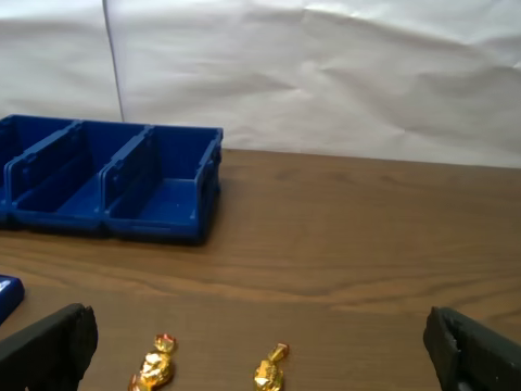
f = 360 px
In the wrist camera view, aligning the jaws with the gold candies at [159, 364] takes a move of eight centimetres to the left and fifteen centimetres down.
